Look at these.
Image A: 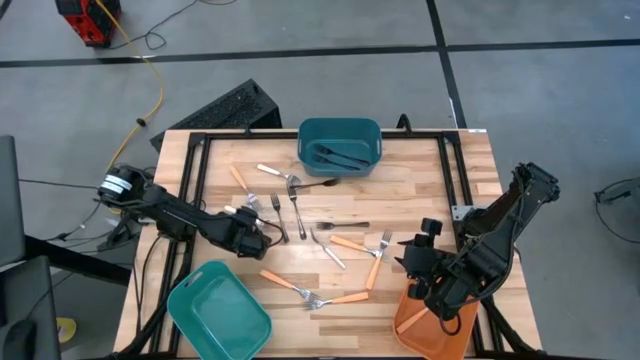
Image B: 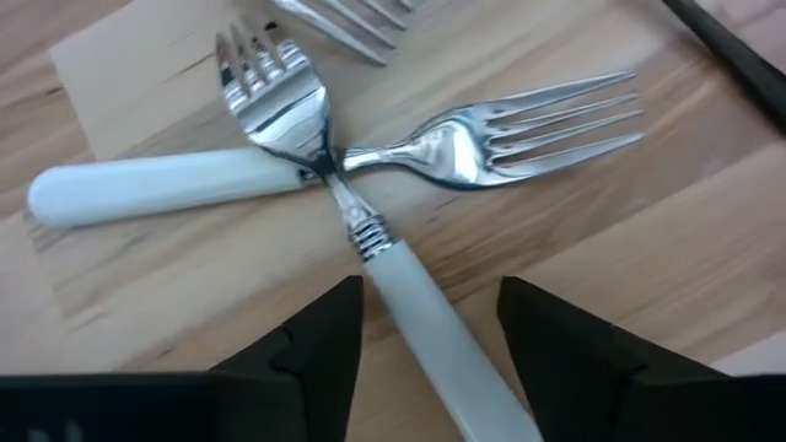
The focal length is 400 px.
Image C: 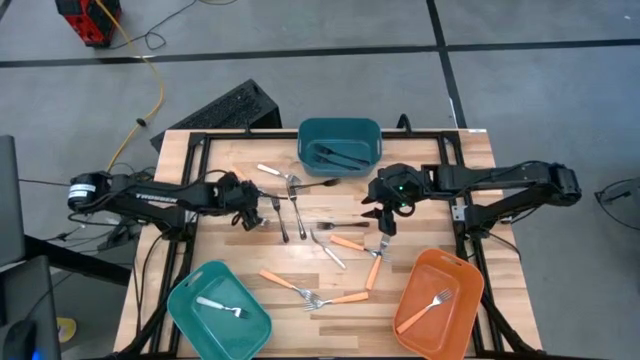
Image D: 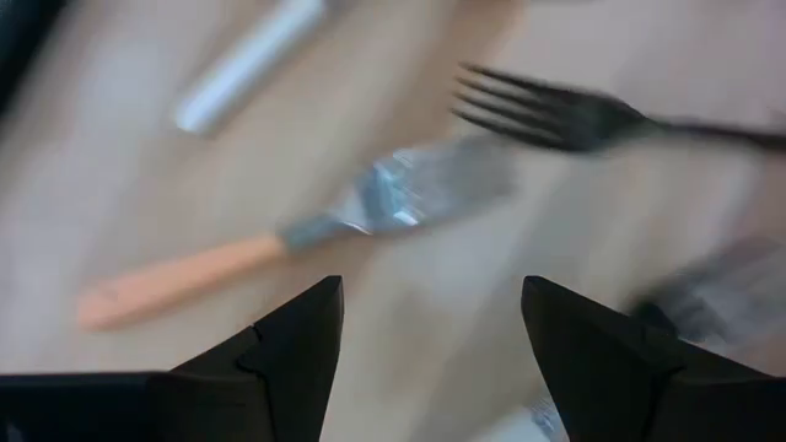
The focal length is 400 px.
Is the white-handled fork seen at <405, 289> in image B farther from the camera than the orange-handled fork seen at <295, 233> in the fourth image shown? no
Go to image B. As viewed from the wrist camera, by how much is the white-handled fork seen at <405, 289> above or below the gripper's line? 0.005 metres up
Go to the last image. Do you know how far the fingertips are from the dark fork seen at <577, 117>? 0.080 metres
